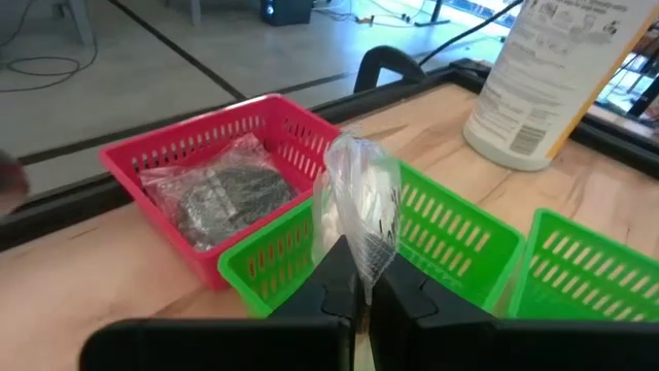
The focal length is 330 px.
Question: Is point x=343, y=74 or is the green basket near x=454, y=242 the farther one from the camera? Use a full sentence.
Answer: As for point x=343, y=74 and the green basket near x=454, y=242, the farther away is point x=343, y=74.

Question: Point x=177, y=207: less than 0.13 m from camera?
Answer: no

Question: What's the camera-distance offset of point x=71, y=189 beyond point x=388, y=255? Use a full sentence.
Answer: The additional distance from the camera to point x=71, y=189, beyond point x=388, y=255, is 0.143 m.

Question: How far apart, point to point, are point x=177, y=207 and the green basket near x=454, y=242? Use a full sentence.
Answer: The real-world distance between point x=177, y=207 and the green basket near x=454, y=242 is approximately 0.198 m.

